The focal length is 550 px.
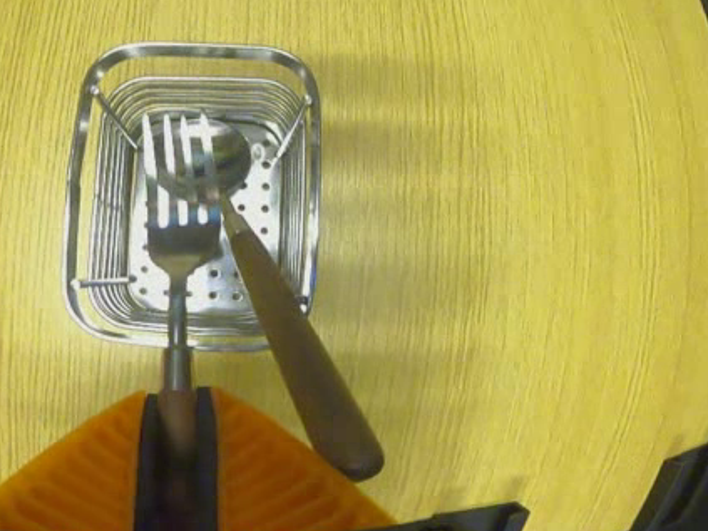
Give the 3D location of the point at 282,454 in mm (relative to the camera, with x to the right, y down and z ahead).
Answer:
(-13, 48, 116)

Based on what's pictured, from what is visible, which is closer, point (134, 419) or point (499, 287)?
point (134, 419)

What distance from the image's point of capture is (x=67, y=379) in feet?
0.791

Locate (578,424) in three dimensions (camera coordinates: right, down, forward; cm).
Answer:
(13.6, 10.7, 29.0)

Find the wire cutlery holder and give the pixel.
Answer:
(106, 111)

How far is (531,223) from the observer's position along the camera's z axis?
0.283 metres

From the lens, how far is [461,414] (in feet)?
0.906

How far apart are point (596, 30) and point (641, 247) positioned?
0.492ft

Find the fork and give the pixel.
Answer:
(179, 237)

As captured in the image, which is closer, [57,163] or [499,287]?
[57,163]

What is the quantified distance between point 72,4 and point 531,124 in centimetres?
26.6

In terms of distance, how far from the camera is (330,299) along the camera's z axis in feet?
0.867

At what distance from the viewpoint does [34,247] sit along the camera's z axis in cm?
23.7

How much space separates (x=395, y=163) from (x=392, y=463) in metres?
0.174

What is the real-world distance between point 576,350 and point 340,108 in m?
0.198

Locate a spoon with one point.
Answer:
[273, 304]

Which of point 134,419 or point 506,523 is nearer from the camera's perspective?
point 134,419

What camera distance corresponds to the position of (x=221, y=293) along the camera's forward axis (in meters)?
0.250

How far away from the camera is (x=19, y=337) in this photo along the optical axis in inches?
9.29

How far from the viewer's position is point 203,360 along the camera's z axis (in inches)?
10.07
